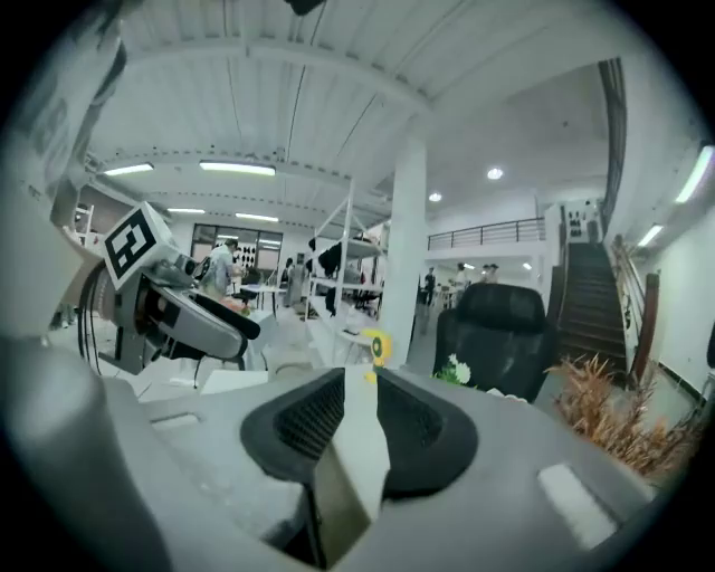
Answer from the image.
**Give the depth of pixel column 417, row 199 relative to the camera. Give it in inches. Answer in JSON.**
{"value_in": 58.3}

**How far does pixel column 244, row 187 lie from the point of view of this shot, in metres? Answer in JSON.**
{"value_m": 3.064}

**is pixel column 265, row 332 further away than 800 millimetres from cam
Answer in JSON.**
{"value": true}

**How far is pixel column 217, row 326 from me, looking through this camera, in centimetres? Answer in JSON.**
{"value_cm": 11.6}

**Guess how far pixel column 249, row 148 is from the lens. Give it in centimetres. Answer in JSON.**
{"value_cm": 186.7}

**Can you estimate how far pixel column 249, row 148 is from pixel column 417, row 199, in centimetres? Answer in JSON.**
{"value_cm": 254.1}

